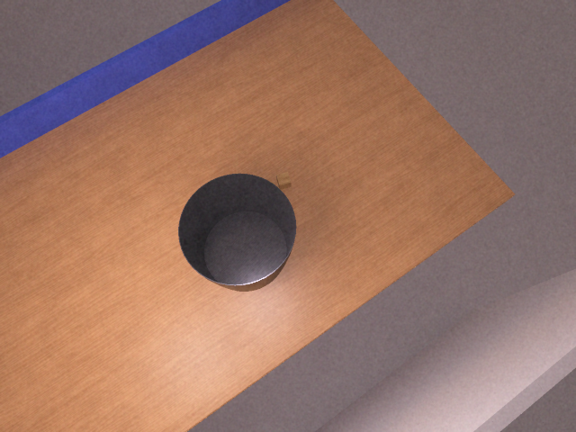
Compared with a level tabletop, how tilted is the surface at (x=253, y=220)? 0°
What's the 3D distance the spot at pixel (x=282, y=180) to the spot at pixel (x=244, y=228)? 15.7cm
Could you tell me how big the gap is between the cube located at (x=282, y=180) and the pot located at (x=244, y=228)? 7.6cm
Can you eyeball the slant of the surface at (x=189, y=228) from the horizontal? 84°
